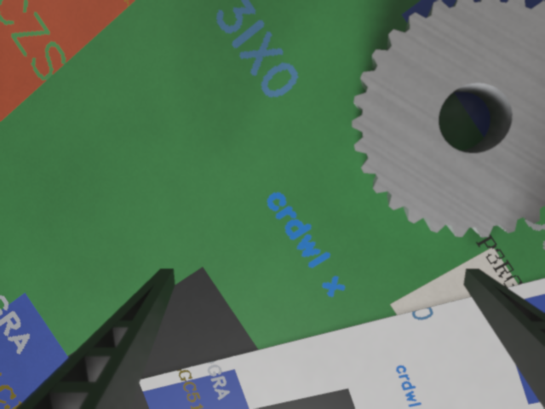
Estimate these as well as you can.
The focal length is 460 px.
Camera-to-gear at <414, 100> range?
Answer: Roughly 98 mm from the viewpoint.
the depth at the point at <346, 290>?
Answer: Roughly 127 mm from the viewpoint.
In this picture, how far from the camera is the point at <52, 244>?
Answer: Close to 145 mm.
